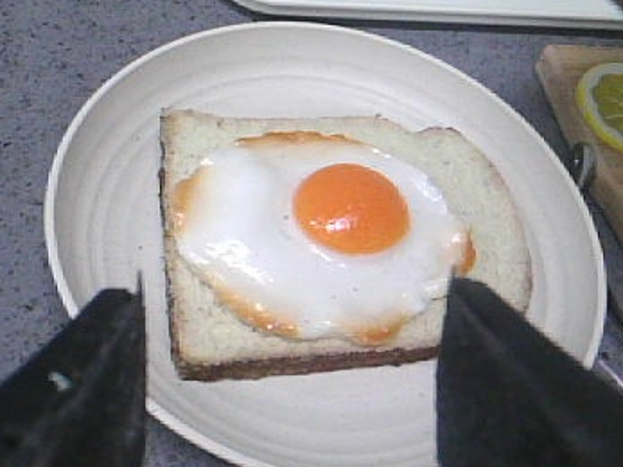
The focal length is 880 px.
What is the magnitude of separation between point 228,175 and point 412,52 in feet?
0.359

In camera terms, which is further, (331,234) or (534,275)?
(534,275)

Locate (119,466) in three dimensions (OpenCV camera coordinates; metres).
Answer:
(-0.022, 0.026, 0.102)

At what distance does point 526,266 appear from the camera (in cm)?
33.1

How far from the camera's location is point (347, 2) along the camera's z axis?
1.347 feet

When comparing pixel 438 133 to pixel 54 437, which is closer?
pixel 54 437

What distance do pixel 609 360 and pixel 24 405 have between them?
0.284 meters

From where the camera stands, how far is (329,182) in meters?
0.321

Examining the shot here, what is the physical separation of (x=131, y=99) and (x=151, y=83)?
11 mm

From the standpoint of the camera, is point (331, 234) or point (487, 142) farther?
point (487, 142)

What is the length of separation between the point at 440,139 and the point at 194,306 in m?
0.126

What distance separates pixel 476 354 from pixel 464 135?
27.3cm

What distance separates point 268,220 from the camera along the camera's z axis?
1.012 ft

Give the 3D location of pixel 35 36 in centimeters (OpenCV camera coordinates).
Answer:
(-12.0, -8.5, 37.4)

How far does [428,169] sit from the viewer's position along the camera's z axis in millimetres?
342

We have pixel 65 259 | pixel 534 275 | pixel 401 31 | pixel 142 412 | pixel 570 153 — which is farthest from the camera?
pixel 401 31

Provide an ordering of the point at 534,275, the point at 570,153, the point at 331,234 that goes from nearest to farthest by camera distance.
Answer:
the point at 331,234, the point at 534,275, the point at 570,153

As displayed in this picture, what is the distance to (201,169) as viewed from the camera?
31.6 cm

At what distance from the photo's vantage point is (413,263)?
0.314m

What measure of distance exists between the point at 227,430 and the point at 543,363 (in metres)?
0.199

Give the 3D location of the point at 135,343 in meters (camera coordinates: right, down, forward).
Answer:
(-0.021, 0.013, 0.107)

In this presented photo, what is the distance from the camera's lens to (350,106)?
375 millimetres

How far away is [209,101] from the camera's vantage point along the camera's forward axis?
1.175 ft
